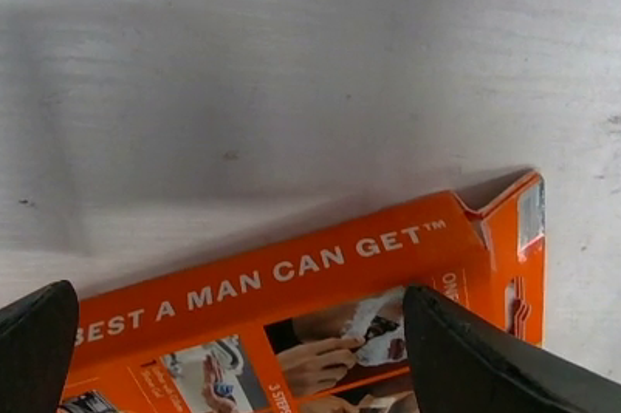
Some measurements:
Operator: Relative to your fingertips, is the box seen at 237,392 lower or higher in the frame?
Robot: lower
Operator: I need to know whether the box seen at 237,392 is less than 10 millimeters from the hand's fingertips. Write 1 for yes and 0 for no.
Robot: 0
